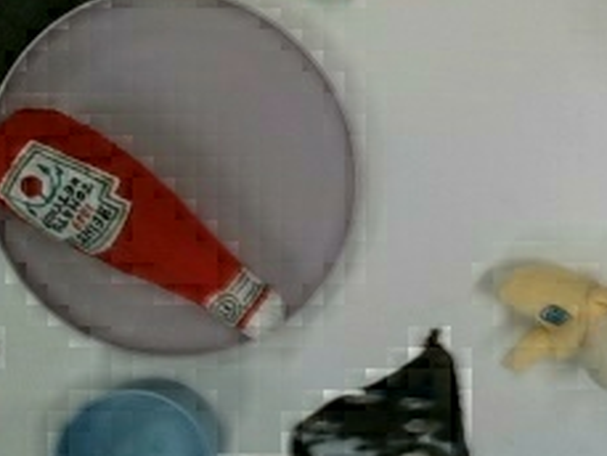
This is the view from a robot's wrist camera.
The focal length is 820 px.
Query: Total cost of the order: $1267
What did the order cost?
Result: It cost $1267.
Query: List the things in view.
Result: There is a red ketchup bottle, a round greyish plate, a blue round container, a black object with a pointed top and a pale yellow object with a small blue mark.
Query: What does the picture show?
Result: A red Heinz ketchup bottle lies on a round greyish plate on a white surface, with blue, black and yellow objects partly in view nearby.
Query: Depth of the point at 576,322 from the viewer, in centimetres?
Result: 55.6 cm
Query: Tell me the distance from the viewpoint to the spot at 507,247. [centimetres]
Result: 57.2 cm
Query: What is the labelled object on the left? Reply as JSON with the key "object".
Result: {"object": "ketchup bottle"}
